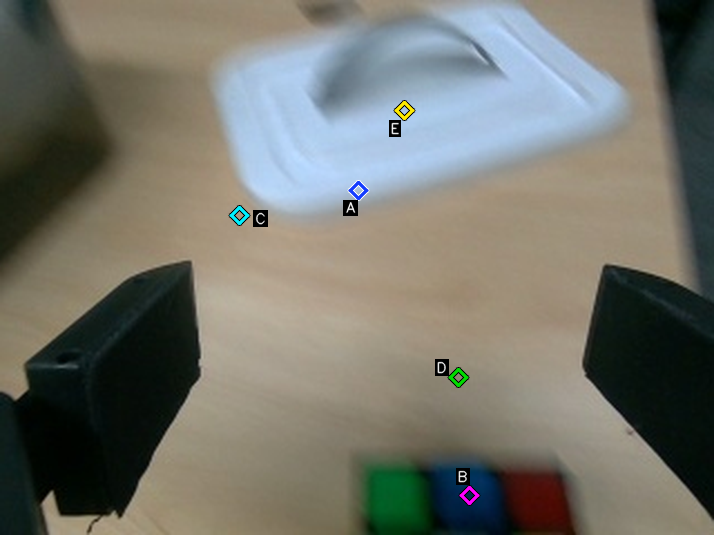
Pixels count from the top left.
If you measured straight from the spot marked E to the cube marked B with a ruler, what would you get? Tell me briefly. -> 25.2 cm
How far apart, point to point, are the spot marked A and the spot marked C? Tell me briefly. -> About 6.8 cm apart.
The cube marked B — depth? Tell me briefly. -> 12.7 cm.
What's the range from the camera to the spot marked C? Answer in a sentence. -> The spot marked C sits about 27.2 cm away.
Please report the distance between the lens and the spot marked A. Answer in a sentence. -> That's 27.6 cm.
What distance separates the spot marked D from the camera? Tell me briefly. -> Estimated at 20.7 cm.
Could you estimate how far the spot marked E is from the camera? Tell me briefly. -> Depth: 31.9 cm.
